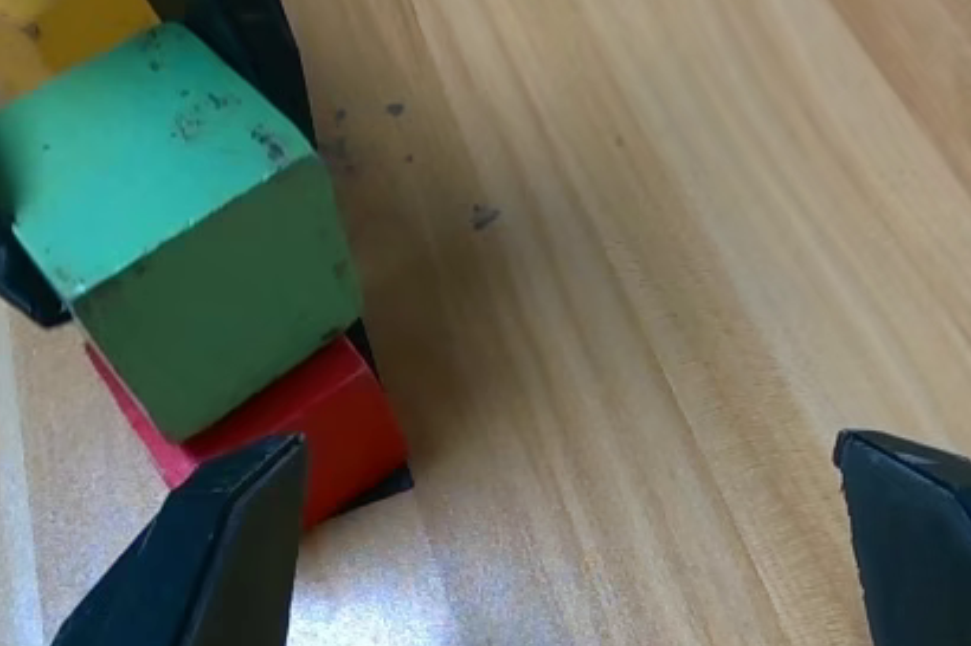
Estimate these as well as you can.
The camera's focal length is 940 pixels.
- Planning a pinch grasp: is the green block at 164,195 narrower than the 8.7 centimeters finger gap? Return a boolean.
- true
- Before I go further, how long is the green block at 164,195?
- It measures roughly 5.6 centimeters.
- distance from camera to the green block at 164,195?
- Approximately 12.8 centimeters.
